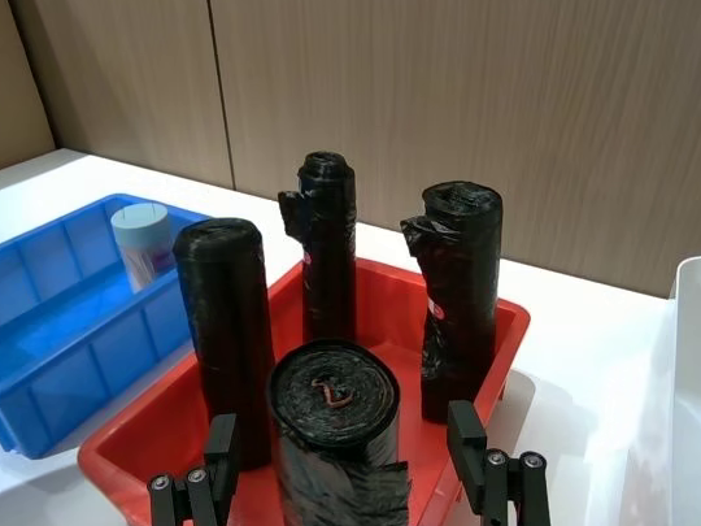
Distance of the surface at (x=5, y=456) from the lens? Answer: about 33.5 centimetres
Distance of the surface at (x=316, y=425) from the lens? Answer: about 15.7 centimetres
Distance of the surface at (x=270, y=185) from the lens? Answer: about 67.7 centimetres
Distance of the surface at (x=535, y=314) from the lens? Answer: about 47.6 centimetres
